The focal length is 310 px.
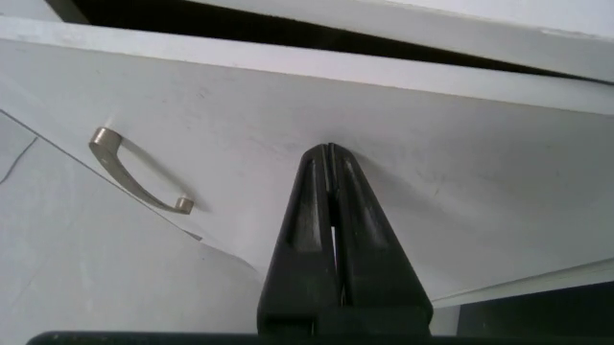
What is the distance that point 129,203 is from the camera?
931 millimetres

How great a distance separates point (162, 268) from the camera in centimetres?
88.4

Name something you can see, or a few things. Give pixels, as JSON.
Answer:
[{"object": "metal handle", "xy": [124, 176]}]

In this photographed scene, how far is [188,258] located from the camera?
89.0cm

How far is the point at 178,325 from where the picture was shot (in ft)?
2.759

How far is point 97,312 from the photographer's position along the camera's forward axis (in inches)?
33.31

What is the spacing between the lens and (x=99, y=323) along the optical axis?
0.839 m
